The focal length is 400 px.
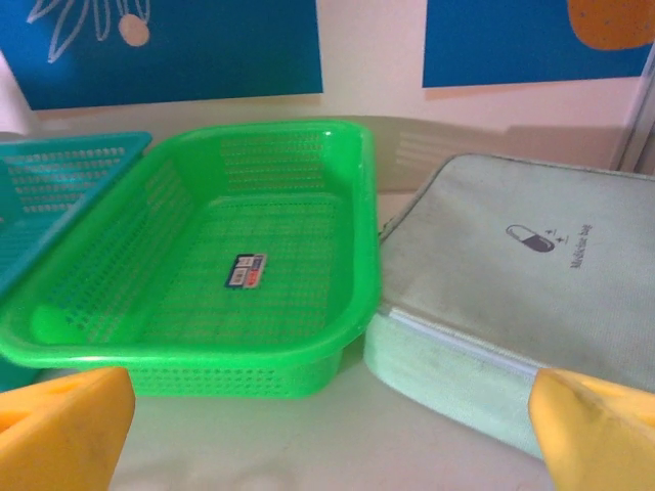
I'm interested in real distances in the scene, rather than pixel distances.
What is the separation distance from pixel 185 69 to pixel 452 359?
18.63 inches

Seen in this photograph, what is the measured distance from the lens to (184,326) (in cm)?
37.1

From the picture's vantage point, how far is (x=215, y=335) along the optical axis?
1.180ft

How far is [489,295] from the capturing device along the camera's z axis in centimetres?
25.9

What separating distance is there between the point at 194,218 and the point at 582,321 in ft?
1.426

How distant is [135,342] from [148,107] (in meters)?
0.339

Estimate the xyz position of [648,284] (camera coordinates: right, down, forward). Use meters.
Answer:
(0.206, 0.025, 0.254)

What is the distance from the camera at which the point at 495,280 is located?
270 millimetres

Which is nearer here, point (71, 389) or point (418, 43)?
point (71, 389)

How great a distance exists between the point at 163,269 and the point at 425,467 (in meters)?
0.324

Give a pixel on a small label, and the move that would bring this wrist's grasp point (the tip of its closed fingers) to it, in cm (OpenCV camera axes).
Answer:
(246,269), offset (-8.5, -0.8, 33.3)

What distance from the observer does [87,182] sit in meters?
0.532

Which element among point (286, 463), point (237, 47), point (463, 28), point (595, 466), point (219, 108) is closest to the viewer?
point (595, 466)

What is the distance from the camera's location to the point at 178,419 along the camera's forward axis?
0.983 feet

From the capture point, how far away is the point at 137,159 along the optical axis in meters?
0.455

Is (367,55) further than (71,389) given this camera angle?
Yes

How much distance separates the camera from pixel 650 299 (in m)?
0.244

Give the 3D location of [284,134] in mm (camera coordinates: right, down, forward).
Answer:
(-53, -142, 513)
